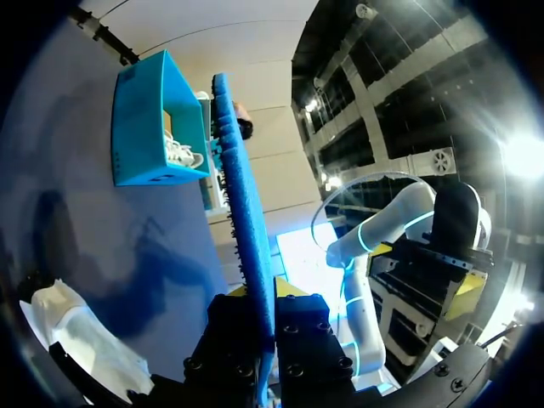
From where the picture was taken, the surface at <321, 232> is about 1.921 metres away.
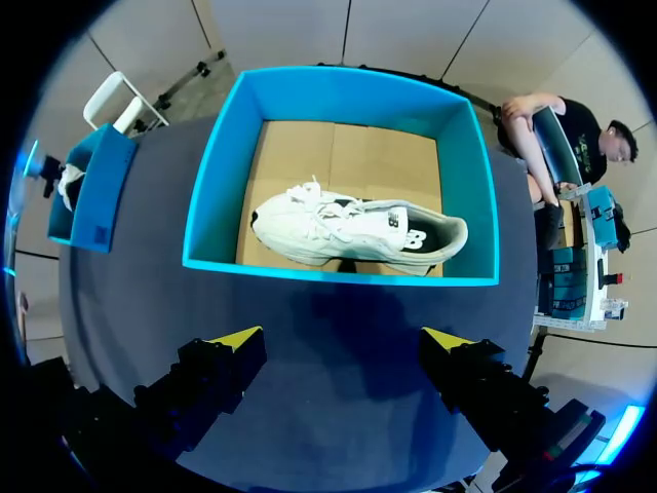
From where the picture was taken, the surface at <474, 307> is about 0.355 metres away.
